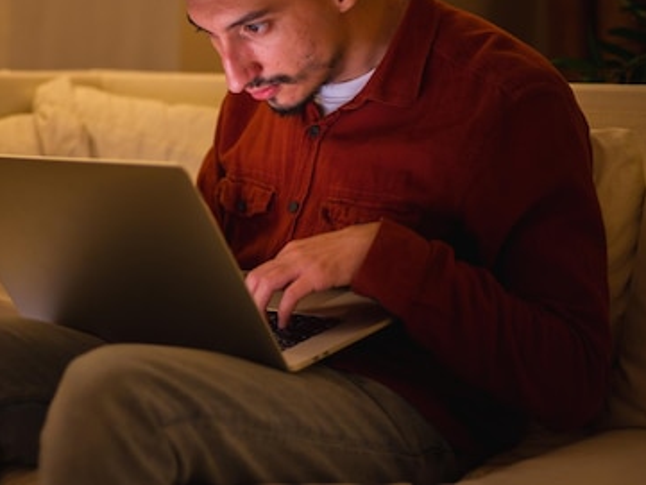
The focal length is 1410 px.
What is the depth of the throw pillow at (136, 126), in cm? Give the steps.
Opposite edges: (33, 107), (211, 144)
Actual size: about 30.5 cm
Apparent size = sqrt((211 - 33)^2 + (144 - 107)^2) = 182 px
Depth = focal length * actual size / apparent size = 1410 * 30.5 / 182 = 236.3 cm
